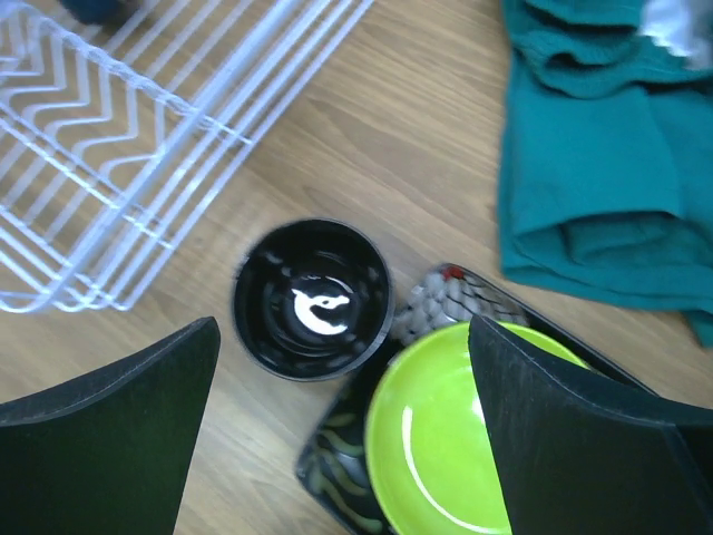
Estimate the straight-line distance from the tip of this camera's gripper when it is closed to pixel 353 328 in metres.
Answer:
0.182

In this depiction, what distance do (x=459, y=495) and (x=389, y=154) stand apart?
0.266 metres

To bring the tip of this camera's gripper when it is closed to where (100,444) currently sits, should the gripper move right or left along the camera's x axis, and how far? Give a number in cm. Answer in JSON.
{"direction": "left", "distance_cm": 4.3}

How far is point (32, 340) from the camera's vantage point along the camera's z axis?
0.374 meters

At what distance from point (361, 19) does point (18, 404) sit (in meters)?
0.435

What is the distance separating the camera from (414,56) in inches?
15.82

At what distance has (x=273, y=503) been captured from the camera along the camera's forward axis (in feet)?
1.051

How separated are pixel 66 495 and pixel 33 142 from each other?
0.476 meters

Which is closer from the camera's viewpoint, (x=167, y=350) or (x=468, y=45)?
(x=167, y=350)

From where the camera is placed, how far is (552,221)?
11.47 inches

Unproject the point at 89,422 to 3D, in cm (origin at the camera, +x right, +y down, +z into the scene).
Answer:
(-5.0, 2.8, 7.9)

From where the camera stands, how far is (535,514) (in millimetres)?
94

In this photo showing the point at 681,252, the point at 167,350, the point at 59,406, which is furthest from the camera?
the point at 681,252

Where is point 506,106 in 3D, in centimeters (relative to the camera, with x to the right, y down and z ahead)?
(12.6, -14.1, 37.5)

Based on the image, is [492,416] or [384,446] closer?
[492,416]

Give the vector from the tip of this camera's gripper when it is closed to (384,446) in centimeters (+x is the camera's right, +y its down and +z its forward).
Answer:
(2.2, 9.0, 12.2)

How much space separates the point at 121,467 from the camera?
90 mm

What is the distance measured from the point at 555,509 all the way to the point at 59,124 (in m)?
0.517

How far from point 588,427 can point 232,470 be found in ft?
1.043

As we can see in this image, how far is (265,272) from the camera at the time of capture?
0.321 m

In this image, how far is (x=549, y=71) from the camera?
334 mm

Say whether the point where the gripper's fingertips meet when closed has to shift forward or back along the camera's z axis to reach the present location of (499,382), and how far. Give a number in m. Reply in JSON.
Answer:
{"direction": "back", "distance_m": 0.034}

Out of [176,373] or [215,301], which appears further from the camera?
[215,301]

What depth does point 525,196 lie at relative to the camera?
313 millimetres

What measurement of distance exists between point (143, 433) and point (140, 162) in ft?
1.220

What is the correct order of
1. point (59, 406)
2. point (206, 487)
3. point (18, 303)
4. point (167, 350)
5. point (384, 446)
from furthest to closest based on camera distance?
point (18, 303) → point (206, 487) → point (384, 446) → point (167, 350) → point (59, 406)

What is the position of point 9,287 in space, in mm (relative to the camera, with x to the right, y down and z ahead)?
(-316, 15, 389)
